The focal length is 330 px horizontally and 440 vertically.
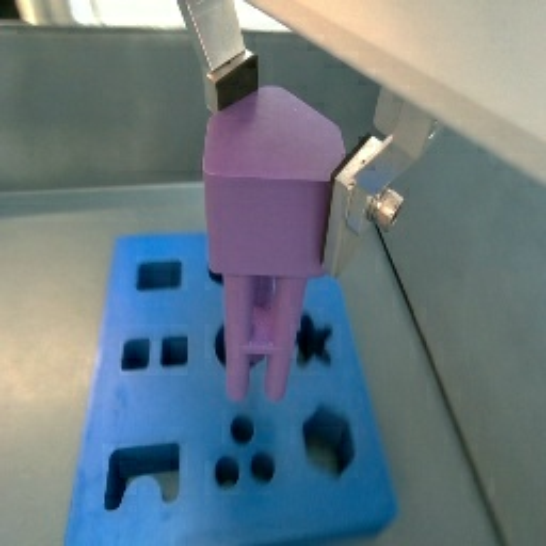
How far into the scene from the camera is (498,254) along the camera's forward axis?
33.3cm

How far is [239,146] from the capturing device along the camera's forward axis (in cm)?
11.9

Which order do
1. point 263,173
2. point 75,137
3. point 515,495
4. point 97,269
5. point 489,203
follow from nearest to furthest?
point 263,173
point 515,495
point 489,203
point 97,269
point 75,137

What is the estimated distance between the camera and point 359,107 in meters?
0.464

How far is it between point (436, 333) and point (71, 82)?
0.482 m

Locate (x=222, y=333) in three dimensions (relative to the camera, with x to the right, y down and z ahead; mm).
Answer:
(-41, 43, 314)

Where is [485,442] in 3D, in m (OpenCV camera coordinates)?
(0.201, 0.117, 0.304)

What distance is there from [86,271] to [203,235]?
14.8cm

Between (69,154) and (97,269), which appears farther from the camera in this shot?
(69,154)

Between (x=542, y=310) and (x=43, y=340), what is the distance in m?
0.479

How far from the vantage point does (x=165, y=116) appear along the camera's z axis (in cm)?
44.2

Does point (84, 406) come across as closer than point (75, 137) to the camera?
Yes

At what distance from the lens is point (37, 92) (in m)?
0.399

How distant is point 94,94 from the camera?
413 millimetres

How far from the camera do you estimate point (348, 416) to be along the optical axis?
0.272 m

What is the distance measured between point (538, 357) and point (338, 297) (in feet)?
0.577

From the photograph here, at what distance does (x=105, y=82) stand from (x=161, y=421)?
0.327 m

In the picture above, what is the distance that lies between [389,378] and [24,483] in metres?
0.342

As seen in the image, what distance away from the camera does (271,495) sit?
0.238 metres

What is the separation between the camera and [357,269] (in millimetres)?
425

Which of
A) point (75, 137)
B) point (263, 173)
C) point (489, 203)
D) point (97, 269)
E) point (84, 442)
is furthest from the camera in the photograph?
point (75, 137)

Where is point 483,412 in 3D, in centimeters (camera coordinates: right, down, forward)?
(20.4, 9.9, 31.0)

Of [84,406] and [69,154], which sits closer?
[84,406]
